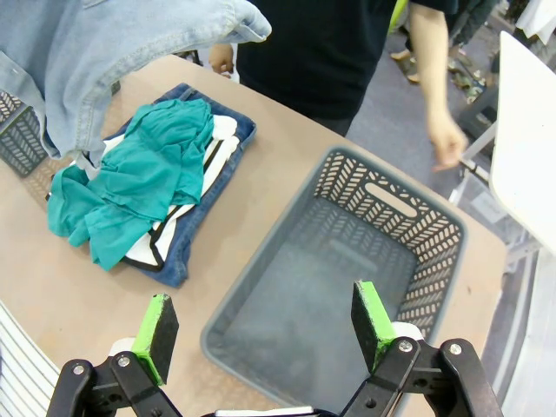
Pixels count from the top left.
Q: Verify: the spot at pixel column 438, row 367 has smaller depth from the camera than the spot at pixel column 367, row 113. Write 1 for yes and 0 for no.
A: 1
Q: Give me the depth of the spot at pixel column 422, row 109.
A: 189.4cm.
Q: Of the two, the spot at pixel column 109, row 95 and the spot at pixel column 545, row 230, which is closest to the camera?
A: The spot at pixel column 109, row 95.
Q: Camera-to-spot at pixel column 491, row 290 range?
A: 47.2cm.
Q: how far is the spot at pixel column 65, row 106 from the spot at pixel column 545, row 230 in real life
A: 89.5cm.
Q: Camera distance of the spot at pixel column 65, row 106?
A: 20.3cm.
